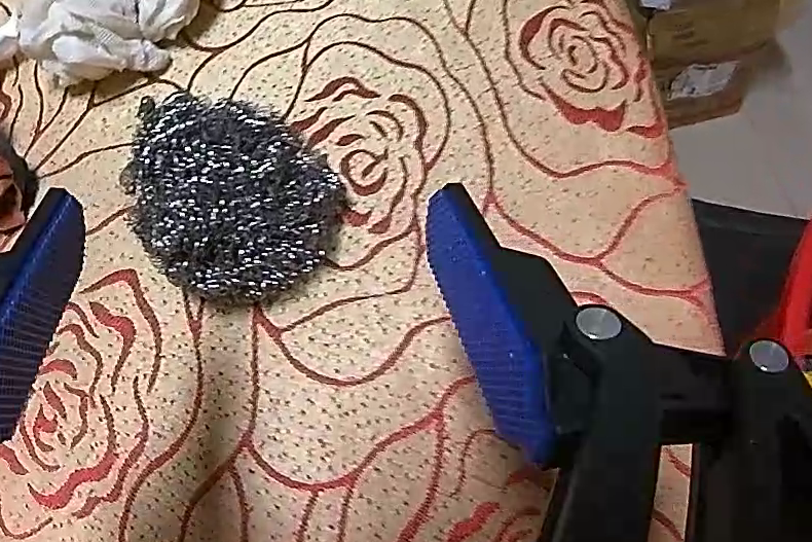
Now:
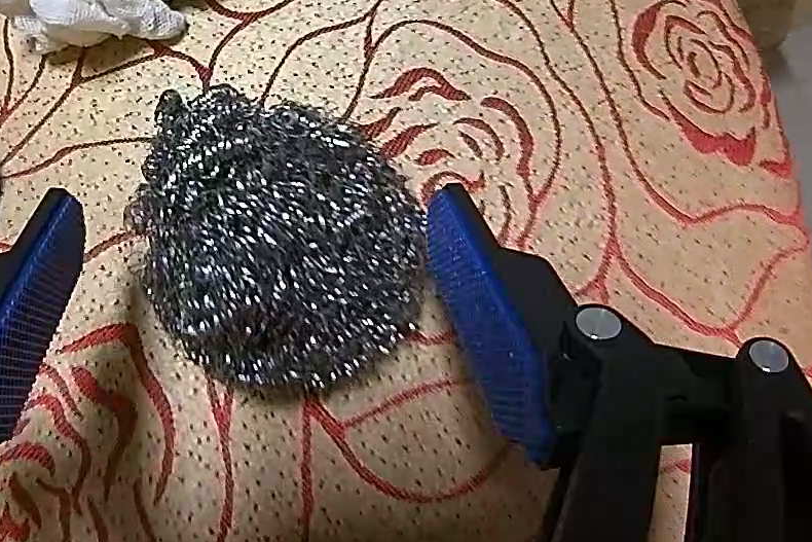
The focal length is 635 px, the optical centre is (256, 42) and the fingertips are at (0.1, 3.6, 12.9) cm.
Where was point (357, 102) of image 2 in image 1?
[294, 105]
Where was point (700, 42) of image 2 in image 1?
[581, 37]
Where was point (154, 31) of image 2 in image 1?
[145, 65]
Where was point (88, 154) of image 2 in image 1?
[101, 156]
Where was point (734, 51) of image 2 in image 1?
[612, 42]
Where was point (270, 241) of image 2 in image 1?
[223, 204]
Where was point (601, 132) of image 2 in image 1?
[485, 113]
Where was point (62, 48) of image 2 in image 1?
[79, 82]
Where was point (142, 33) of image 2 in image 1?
[136, 67]
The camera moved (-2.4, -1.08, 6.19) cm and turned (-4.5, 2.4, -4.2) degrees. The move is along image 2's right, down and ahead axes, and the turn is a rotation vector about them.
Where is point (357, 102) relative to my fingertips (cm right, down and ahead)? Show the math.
In image 1: (294, 105)
Lens distortion: small
Without the rotation = (294, 105) rotated by (4.5, -2.4, 4.2) degrees = (264, 57)
Shift in x = 264 - 357 = -93 px
Pixels from centre = 264 - 256 = 8 px
Depth = (focal length * move right - pixels from centre * move ahead) / shift = (635 * (-2.4) - 8 * 6.19) / (-93) = (-1524 - 49.52) / (-93) = -1573.52 / (-93) = 16.9 cm
Right of the camera = (x - centre x) * depth / focal length = (357 - 256) * 16.9 / 635 = 2.7 cm
Down from the camera = (y - centre y) * depth / focal length = (102 - 42) * 16.9 / 635 = 1.6 cm
Offset = (right, down, depth) - fingertips = (2.7, 1.6, 16.9) - (0.1, 3.6, 12.9) = (2.6, -2.0, 4.0) cm
Would closing now pinch that exact spot? no
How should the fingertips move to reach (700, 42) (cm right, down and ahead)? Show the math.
In image 1: (581, 37)
Lens distortion: too large to triangulate
Depth by eye ~ 16.4 cm
Right of the camera ~ 14.0 cm
Down from the camera ~ 0.0 cm
Offset = (right, down, depth) - fingertips = (14.0, 0.0, 16.4) - (0.1, 3.6, 12.9) = (13.9, -3.6, 3.5) cm
Would closing now pinch that exact spot? no
